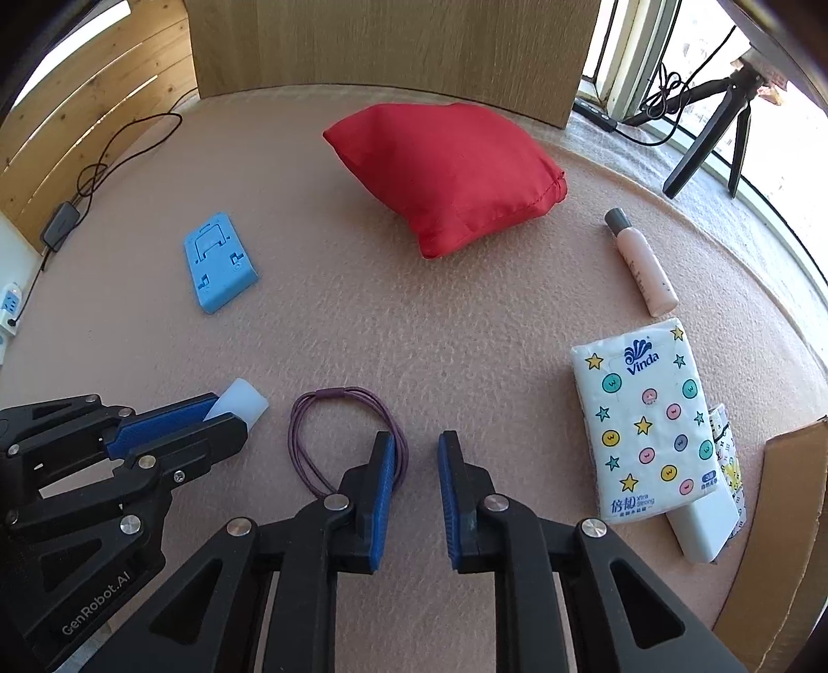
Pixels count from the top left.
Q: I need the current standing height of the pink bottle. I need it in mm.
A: About 18 mm
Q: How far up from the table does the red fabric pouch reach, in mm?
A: About 53 mm
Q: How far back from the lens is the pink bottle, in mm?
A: About 132 mm
